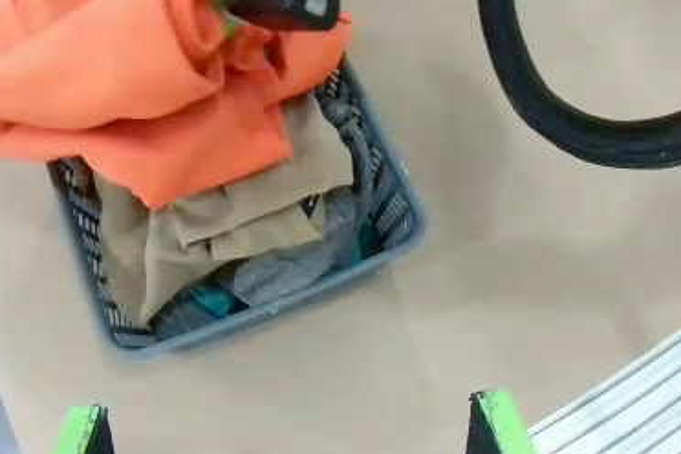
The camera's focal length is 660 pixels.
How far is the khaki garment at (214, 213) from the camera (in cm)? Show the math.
Physical size ~ 17.7 cm
Opposite edges: (102, 257), (350, 161)
Apparent size = sqrt((350 - 102)**2 + (257 - 161)**2) = 266 px
Distance = focal length * physical size / apparent size = 660 * 17.7 / 266 = 43.9 cm
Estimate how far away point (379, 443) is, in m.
0.497
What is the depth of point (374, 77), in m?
0.586
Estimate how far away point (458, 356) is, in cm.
51.3
